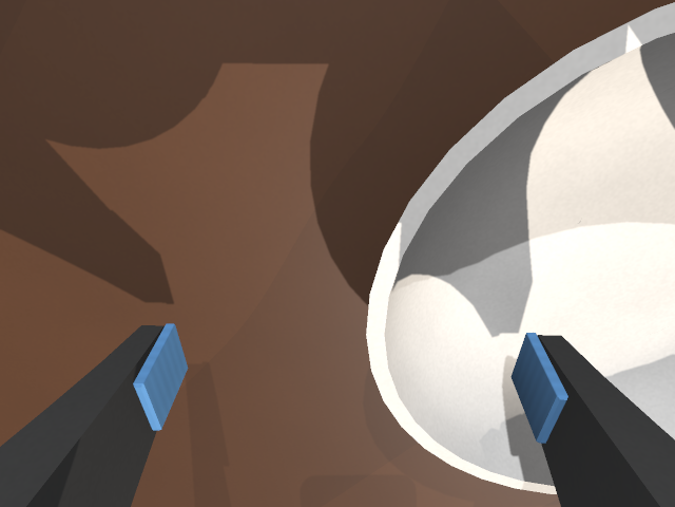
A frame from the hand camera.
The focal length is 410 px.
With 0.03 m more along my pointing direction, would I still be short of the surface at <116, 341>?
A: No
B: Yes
A
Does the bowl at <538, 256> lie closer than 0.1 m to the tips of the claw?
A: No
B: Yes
B
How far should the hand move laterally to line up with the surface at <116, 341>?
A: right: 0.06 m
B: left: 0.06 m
B
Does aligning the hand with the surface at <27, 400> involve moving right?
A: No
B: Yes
A
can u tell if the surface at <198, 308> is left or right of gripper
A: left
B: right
A
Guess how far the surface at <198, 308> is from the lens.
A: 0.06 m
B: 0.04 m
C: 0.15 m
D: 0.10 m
D
